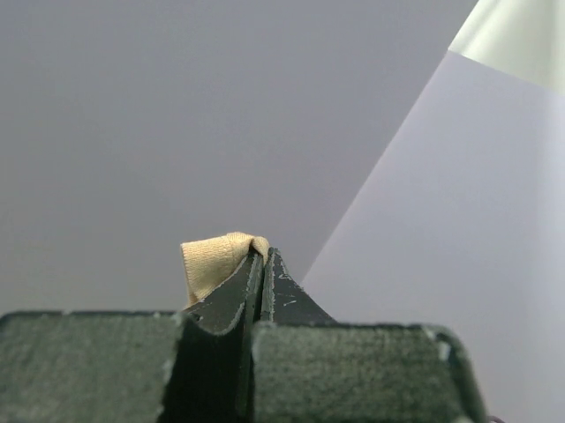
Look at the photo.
Distance from camera: which is greater, the point at (236, 88) or the point at (41, 107)? -> Looks like the point at (236, 88).
For this image, is the point at (85, 87) less than 35 centimetres away from the camera? -> no
Depth to the point at (544, 108), please. Use cm. -> 75.3 centimetres, roughly.
How far into the scene is the point at (182, 88), counting from the camera in cm? -> Looks like 54.7 centimetres.
From the camera's point of view, is the point at (207, 35) more than 80 centimetres away? -> no
Please report the distance between the lens and the point at (224, 77). Use cm. -> The depth is 57.9 centimetres.
